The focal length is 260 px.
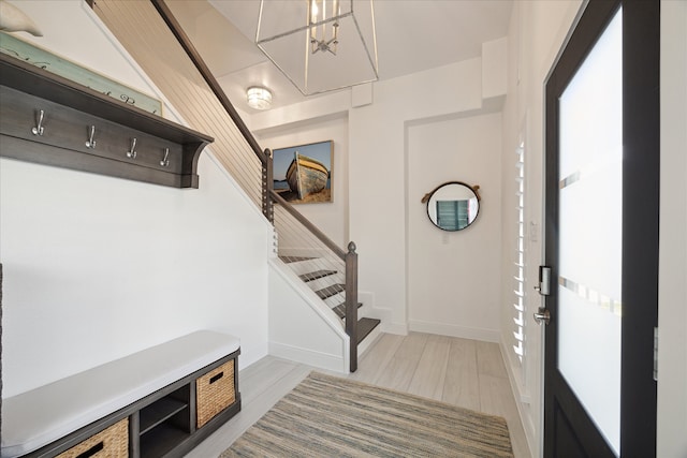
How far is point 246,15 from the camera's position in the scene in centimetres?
248

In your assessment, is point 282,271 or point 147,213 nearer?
point 147,213

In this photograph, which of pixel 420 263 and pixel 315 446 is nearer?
pixel 315 446

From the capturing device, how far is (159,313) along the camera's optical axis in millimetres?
1720

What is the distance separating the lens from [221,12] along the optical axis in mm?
2480

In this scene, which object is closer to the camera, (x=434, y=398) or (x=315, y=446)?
(x=315, y=446)

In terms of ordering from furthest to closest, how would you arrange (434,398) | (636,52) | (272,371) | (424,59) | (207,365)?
(424,59) → (272,371) → (434,398) → (207,365) → (636,52)

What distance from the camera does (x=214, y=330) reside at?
2.08 meters

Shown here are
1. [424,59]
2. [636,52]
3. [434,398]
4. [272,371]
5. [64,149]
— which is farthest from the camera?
[424,59]

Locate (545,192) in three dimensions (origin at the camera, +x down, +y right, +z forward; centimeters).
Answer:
(-18, 100, 127)

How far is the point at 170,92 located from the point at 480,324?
15.5 feet

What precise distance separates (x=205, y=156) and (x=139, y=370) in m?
1.50

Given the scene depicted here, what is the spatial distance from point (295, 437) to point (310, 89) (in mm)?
3914

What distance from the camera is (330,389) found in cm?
206

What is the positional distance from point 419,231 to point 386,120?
1.50 m

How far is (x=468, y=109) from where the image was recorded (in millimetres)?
2996

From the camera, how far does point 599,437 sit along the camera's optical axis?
721 millimetres

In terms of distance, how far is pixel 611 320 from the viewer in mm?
717

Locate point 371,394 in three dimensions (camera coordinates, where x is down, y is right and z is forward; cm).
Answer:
(128, 22, 200)

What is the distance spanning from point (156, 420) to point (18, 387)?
598 mm

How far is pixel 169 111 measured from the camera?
1871 mm

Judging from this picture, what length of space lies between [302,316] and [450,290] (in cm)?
189

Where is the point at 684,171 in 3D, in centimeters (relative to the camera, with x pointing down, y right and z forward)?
(-9, 55, 41)
